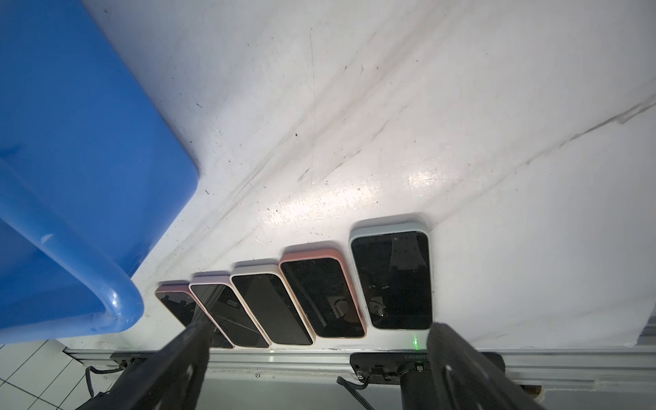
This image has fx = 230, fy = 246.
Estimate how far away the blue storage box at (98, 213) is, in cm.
14.6
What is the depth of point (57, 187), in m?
0.115
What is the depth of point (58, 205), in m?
0.114
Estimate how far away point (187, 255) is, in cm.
29.5
